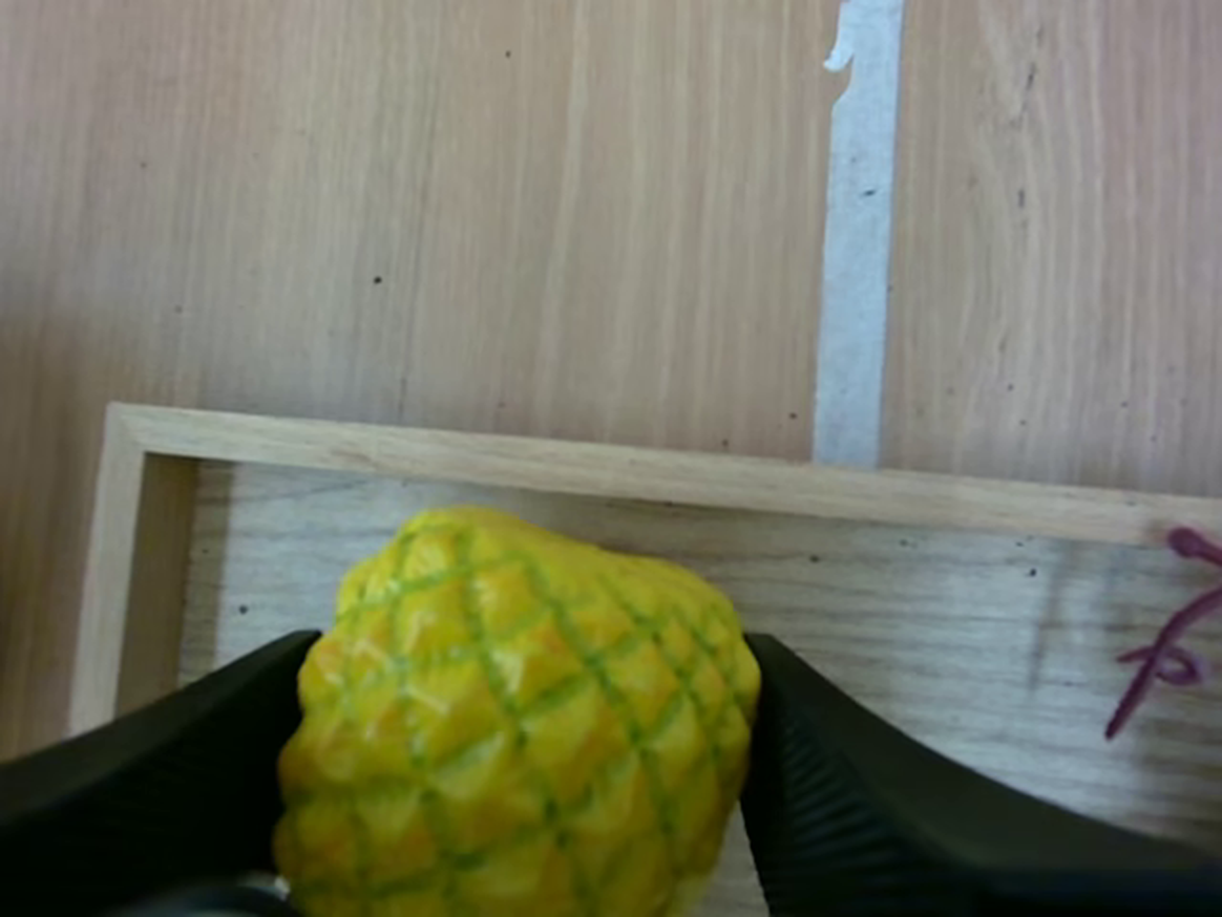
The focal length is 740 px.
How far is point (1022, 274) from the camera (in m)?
0.14
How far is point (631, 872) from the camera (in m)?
0.08
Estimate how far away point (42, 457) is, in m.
0.16
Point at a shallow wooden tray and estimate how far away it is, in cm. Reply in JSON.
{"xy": [969, 606], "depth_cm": 12.5}
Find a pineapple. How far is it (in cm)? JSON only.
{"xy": [524, 736], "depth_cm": 7.3}
